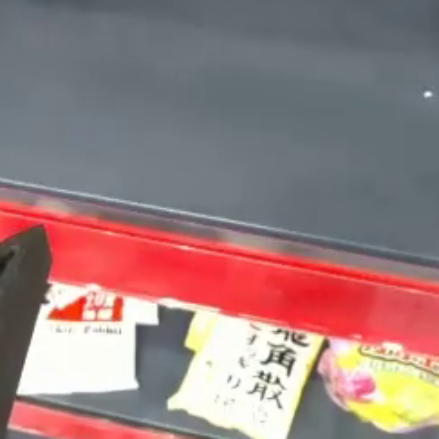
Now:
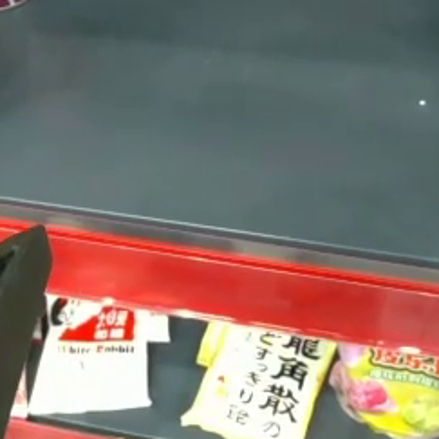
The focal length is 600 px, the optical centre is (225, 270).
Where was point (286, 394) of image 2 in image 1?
[274, 381]
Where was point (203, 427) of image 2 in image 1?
[189, 411]
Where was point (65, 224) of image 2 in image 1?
[51, 208]
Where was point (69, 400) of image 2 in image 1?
[55, 380]
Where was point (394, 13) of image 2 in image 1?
out of view
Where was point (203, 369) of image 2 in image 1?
[191, 353]
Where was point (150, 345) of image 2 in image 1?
[139, 327]
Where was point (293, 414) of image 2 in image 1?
[280, 401]
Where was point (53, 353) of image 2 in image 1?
[40, 332]
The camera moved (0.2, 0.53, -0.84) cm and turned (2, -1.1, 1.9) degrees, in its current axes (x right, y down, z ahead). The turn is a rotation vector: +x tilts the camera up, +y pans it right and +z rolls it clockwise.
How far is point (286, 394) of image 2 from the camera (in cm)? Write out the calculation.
Same point in image 1: (274, 381)
Lens distortion: small
With the camera's turn undone = (274, 381) rotated by (-2, 1.1, -1.9) degrees = (290, 401)
Parallax in y = 401 - 394 = 7 px, too small to triangulate
Depth ~ 64.9 cm
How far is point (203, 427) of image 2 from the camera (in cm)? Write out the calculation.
Same point in image 1: (189, 411)
Lens distortion: small
With the camera's turn undone = (189, 411) rotated by (-2, 1.1, -1.9) degrees = (205, 434)
Parallax in y = 434 - 427 = 7 px, too small to triangulate
Depth ~ 64.3 cm
